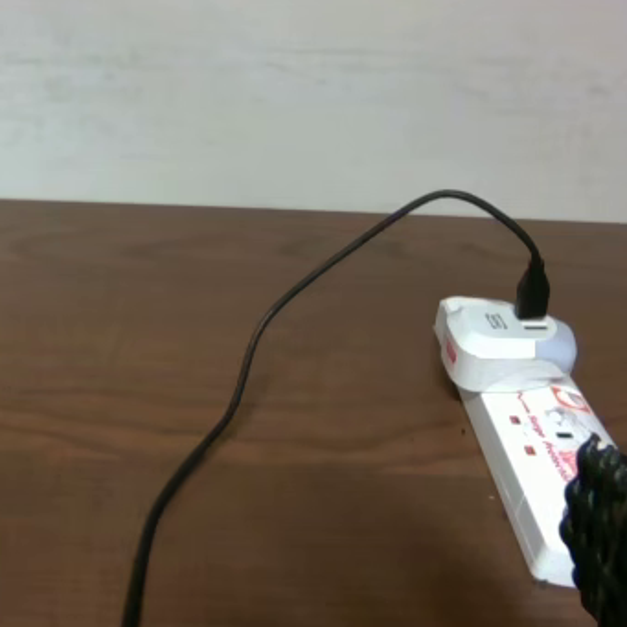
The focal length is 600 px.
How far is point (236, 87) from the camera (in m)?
0.560
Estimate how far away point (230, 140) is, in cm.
58.7
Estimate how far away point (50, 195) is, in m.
0.622
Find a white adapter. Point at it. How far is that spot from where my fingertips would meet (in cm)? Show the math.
Where the fingertips would meet: pixel (259, 521), depth: about 9.5 cm
White adapter: pixel (510, 357), depth: about 32.6 cm
Ahead = object depth - fingertip depth = 32.6 - 9.5 = 23.1 cm
Right of the fingertips: about 13.7 cm
Down from the fingertips: about -0.5 cm
Distance = sqrt(ahead^2 + right^2 + down^2) = sqrt(23.1^2 + 13.7^2 + (-0.5)^2) = 26.9 cm
